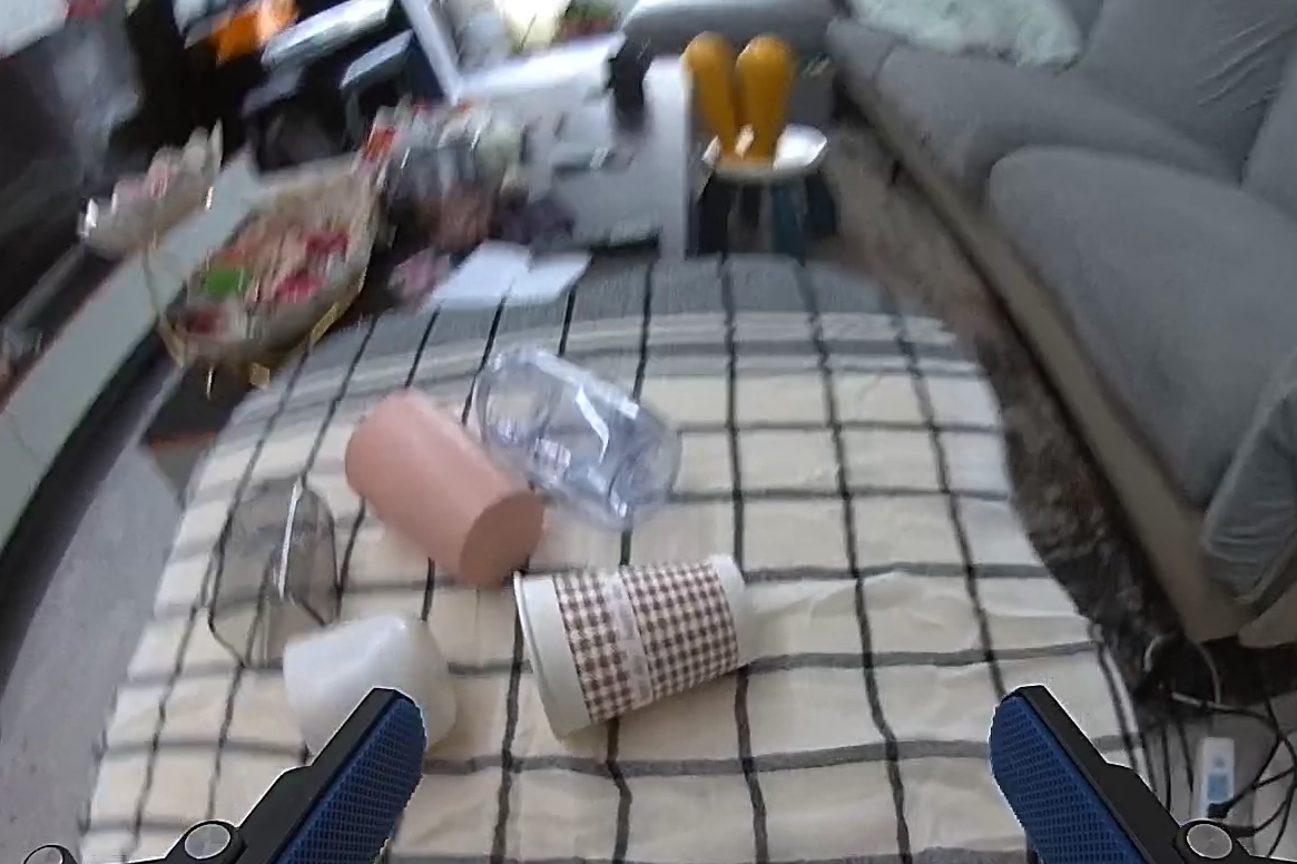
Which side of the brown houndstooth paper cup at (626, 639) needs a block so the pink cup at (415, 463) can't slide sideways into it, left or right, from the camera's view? left
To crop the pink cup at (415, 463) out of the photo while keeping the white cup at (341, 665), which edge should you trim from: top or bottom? top
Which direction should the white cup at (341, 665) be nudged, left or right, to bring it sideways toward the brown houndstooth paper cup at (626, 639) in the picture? right
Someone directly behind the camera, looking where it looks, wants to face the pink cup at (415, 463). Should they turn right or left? left
